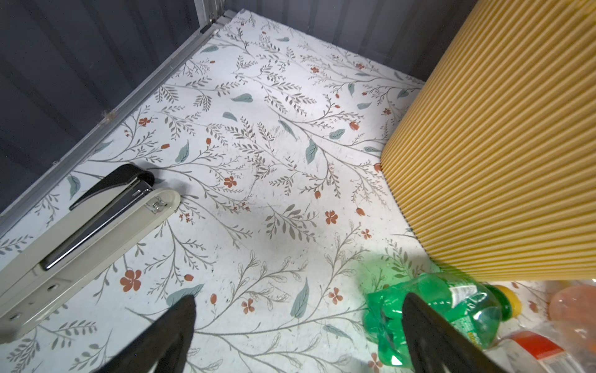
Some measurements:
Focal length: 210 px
1. Of the two sideways gaps around the stapler located at (81, 232), is the gap to the left border the larger one?
No
2. Which has fewer pixel columns between it and the image's left edge: the green bottle located at (452, 307) or the stapler located at (81, 232)?
The stapler
3. Hand placement for shoving the green bottle located at (452, 307) toward the gripper: left or right side of it, from the camera's view?
Right
